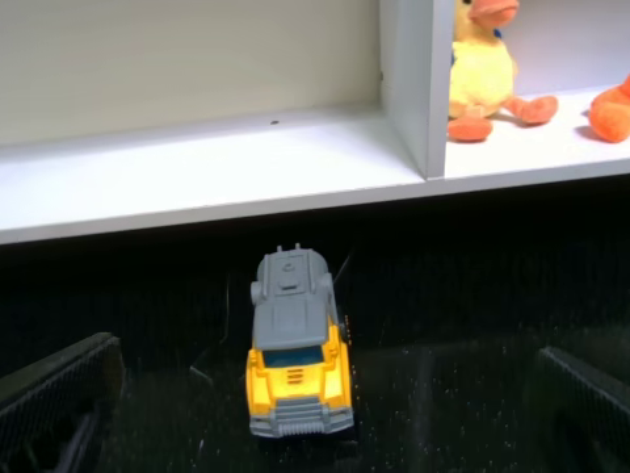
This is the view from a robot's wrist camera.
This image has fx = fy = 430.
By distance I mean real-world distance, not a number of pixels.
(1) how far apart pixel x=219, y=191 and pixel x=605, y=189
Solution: Roughly 0.385 meters
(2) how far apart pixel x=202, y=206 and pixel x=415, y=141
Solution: Roughly 0.160 meters
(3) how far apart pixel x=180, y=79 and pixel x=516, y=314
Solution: Roughly 0.379 meters
